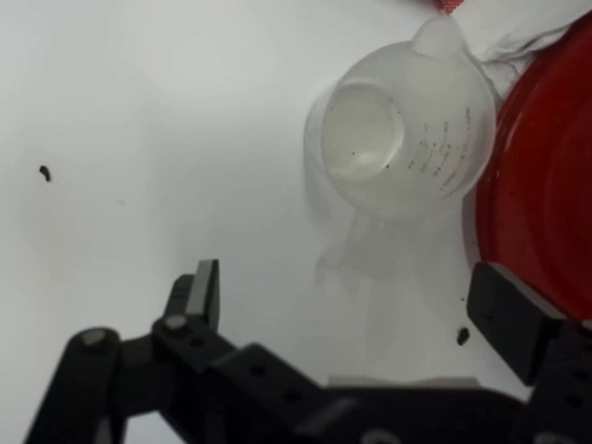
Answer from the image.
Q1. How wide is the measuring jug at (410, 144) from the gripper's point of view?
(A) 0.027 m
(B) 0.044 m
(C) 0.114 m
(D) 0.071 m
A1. (C) 0.114 m

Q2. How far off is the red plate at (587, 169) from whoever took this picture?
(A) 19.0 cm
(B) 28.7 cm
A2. (B) 28.7 cm

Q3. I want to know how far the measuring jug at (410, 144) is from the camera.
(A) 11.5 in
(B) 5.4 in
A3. (A) 11.5 in

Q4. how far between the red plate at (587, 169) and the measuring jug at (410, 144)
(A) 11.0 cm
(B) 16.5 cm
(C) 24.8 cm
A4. (A) 11.0 cm

